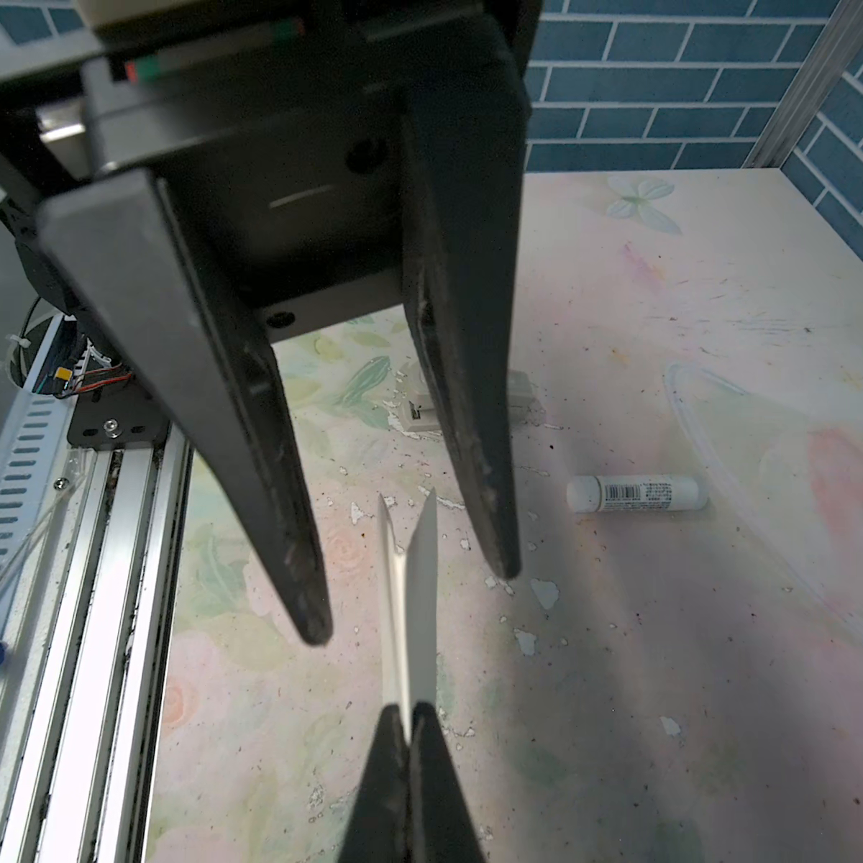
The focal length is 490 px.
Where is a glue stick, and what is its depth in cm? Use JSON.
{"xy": [636, 493], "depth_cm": 35.3}
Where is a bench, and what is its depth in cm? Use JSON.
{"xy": [671, 673], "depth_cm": 31.3}
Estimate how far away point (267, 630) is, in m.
0.32
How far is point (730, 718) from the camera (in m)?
0.30
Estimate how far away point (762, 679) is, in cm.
31.4
